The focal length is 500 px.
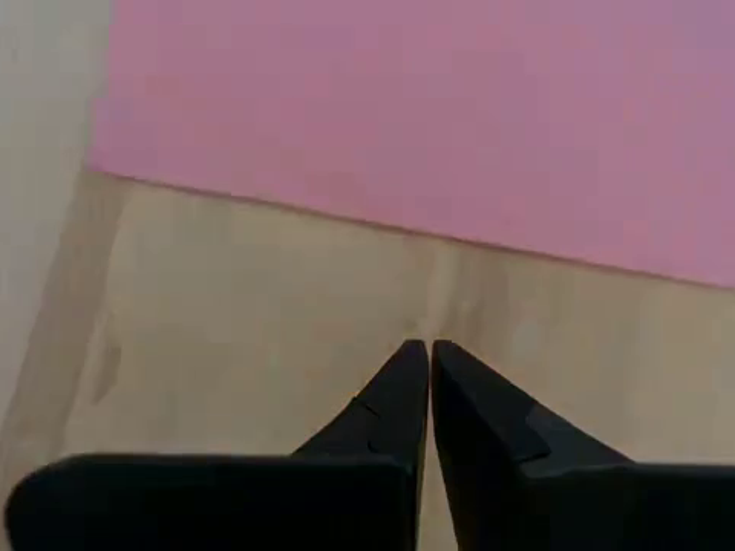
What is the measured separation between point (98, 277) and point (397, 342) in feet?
0.287

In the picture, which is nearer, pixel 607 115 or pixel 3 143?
pixel 3 143

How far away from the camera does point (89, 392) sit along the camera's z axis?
0.138 m

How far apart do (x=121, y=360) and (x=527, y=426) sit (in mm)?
117

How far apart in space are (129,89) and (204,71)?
2.2cm

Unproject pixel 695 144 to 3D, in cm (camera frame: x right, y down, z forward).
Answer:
(11.8, -4.7, 17.4)

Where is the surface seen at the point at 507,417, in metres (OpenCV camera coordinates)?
(0.020, 0.020, 0.070)

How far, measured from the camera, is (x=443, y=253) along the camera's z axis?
0.157 m

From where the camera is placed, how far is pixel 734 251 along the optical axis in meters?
0.175

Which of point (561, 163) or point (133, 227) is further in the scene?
point (561, 163)

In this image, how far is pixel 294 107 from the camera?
151mm

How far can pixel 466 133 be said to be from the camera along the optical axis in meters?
0.160

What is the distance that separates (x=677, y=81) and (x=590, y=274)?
78 millimetres

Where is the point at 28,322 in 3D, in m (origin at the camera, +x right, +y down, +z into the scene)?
(-0.092, 0.013, 0.137)

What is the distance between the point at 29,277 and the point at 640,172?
19.4 cm

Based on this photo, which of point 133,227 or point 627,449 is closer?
point 133,227

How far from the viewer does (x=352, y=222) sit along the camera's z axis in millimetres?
152

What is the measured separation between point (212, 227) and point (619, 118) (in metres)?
0.141

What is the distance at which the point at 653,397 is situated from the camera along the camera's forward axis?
0.168 m

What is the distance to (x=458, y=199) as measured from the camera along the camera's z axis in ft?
0.520

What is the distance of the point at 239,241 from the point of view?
0.146m
